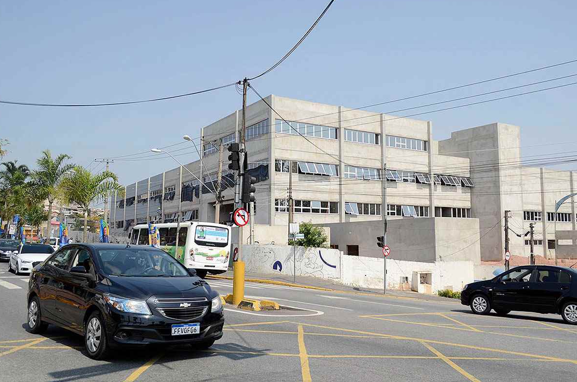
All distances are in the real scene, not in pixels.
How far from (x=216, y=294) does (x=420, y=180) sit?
52.6 metres

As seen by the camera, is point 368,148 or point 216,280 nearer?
point 216,280

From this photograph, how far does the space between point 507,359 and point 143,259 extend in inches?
236

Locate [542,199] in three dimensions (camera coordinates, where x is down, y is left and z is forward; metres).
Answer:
(1.21, -34.20, 68.14)

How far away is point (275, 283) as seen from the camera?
91.0 ft

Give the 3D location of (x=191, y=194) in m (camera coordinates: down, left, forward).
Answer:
(0.37, 11.59, 61.67)

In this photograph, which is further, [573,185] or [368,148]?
[573,185]

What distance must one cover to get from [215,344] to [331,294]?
14.3 meters

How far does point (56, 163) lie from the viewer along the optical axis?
168 feet

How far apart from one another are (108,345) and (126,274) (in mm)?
1221

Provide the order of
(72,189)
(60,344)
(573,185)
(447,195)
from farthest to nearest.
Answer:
1. (573,185)
2. (447,195)
3. (72,189)
4. (60,344)

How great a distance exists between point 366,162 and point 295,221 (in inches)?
438

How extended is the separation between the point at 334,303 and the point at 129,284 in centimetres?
1039

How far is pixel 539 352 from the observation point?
28.3 feet

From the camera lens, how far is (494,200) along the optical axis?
202 ft

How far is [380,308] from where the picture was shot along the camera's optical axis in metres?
15.9

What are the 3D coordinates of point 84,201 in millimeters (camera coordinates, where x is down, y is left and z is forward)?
(955, 18722, 47677)

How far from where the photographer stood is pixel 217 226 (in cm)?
2714

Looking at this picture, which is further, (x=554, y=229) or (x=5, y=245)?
(x=554, y=229)

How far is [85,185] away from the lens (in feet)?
156

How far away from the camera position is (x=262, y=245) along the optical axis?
3499cm

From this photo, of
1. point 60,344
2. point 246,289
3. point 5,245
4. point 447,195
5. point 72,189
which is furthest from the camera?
point 447,195

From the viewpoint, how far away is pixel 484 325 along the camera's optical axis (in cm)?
1212
